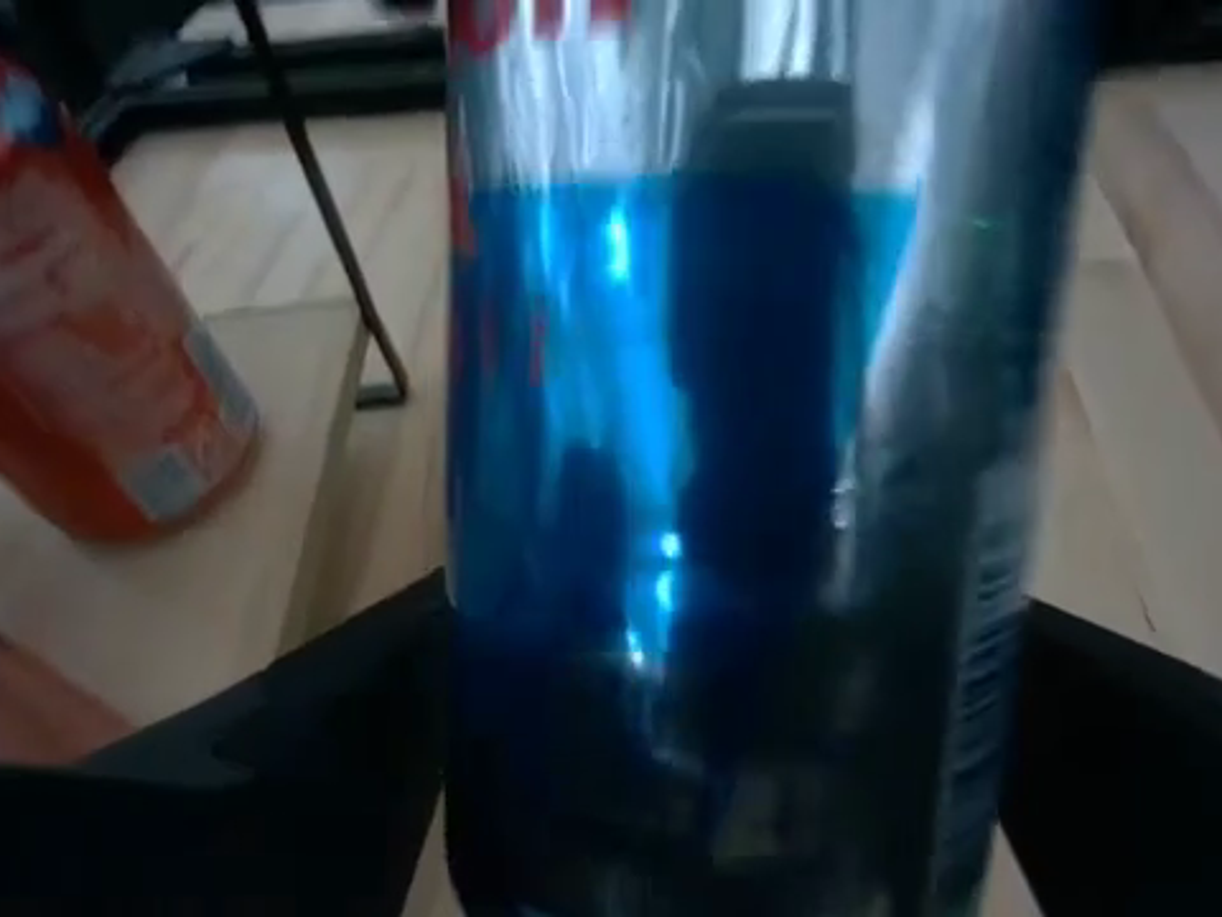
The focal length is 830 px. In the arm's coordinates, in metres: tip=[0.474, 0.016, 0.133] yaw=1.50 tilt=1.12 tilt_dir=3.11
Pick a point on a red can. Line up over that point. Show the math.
Red can: at (34, 306)
Going straight down, the gripper lands at: (713, 609)
Gap right in the picture ≈ -0.139 m
Gap up in the picture ≈ 0.084 m
Picture right, in the arm's axes = (cos(yaw), sin(yaw)) = (cos(1.50), sin(1.50)) = (0.071, 0.997)
Picture up, in the arm's axes = (-sin(yaw), cos(yaw)) = (-0.997, 0.071)
Move = gap right × picture right + gap up × picture up = -0.139 × (0.071, 0.997) + 0.084 × (-0.997, 0.071) = (-0.094, -0.133) m
New position = tip + move = (0.474, 0.016) + (-0.094, -0.133) = (0.380, -0.117) m
Length of the move = √((-0.094)² + (-0.133)²) = 0.163 m
Lined up to begin with (within 0.02 m)? 0.163 ≥ 0.02, so no
